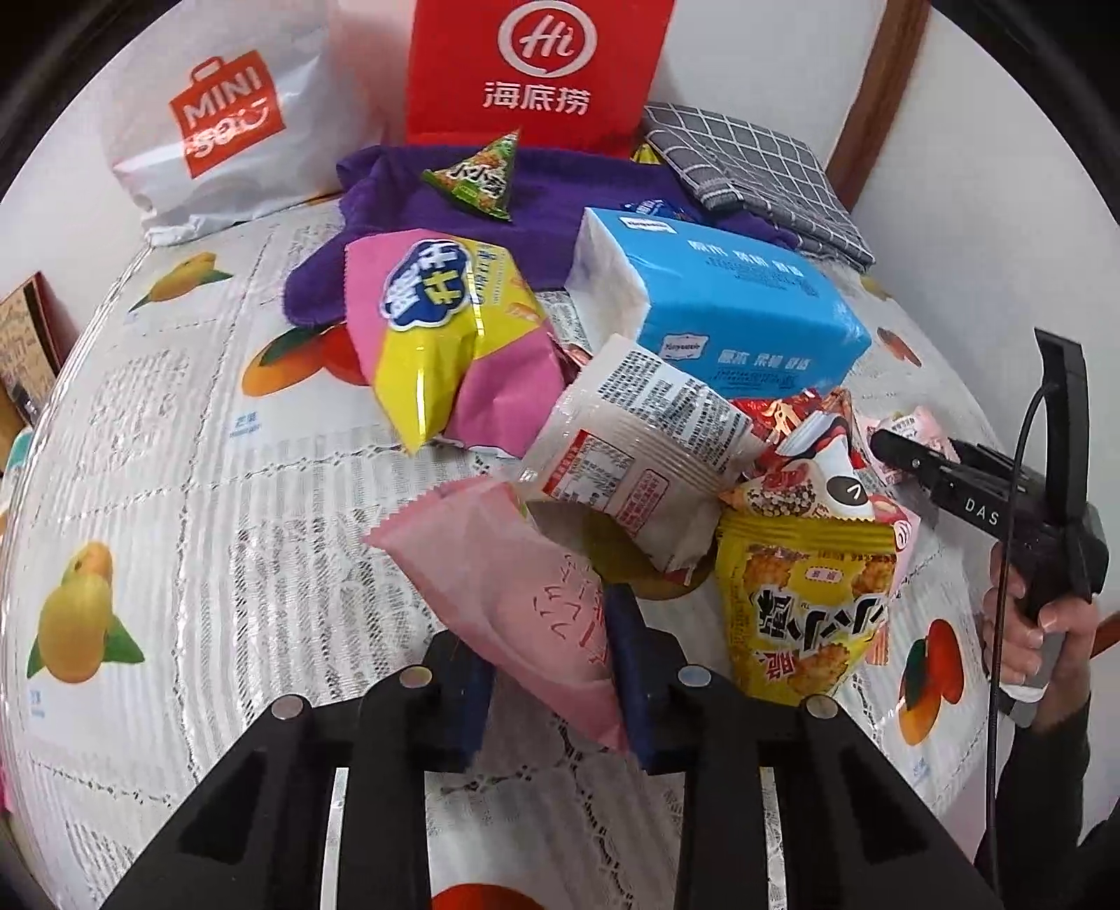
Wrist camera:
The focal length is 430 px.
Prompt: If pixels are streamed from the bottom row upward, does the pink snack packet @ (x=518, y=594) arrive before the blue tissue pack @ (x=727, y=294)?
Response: yes

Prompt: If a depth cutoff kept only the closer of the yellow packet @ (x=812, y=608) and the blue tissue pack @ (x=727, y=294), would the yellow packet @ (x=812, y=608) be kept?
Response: yes

